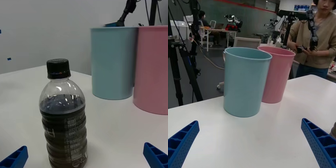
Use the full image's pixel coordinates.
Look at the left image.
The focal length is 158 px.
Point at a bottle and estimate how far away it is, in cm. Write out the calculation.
Position in the image: (64, 119)
Edges: (42, 117), (85, 115)
Size in pixels = sqrt((85 - 42)**2 + (117 - 115)**2) = 43 px
True size ~ 6.4 cm
Depth = focal length * true size / size in pixels = 158 * 6.4 / 43 = 23.5 cm
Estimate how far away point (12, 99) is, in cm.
55.8
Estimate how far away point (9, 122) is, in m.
0.419
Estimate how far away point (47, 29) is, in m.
1.456
